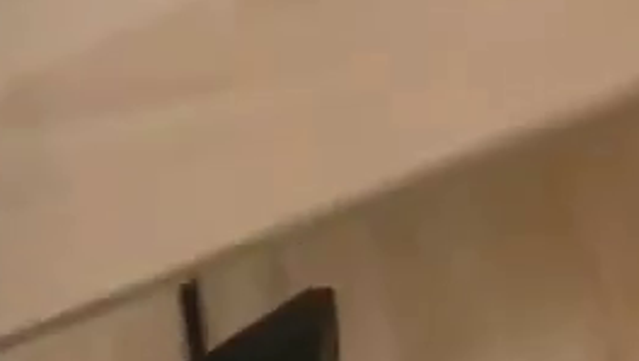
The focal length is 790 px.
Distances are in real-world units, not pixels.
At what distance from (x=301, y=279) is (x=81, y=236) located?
14.8cm

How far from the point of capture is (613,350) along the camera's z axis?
29.3 cm

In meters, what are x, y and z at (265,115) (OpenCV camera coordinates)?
(-0.013, -0.017, 0.214)

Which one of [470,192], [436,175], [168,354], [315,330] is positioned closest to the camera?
[315,330]

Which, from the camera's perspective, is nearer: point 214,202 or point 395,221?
point 214,202

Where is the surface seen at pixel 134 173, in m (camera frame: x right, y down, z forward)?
(-0.049, -0.002, 0.227)

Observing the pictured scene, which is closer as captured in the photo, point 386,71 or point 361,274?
point 386,71

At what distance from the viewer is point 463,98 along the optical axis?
191 mm

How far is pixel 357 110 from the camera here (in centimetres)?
20.3

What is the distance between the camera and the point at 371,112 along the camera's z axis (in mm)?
201

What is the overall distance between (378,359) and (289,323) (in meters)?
0.250

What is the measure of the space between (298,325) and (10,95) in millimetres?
190

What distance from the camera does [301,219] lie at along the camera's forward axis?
202 millimetres

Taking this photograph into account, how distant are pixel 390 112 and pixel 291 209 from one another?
3.5cm

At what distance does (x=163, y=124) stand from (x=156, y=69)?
1.8cm

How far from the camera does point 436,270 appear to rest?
33.4cm

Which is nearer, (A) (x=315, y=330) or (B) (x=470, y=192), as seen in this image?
(A) (x=315, y=330)

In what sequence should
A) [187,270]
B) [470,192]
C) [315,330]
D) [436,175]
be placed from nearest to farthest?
[315,330] < [436,175] < [187,270] < [470,192]

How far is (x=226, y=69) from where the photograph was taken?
0.224 metres

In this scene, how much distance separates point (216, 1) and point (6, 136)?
0.075m

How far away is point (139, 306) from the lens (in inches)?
15.60

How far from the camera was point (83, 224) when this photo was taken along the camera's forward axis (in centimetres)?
23.0

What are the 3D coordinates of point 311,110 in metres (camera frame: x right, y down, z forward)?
(-0.001, -0.018, 0.208)
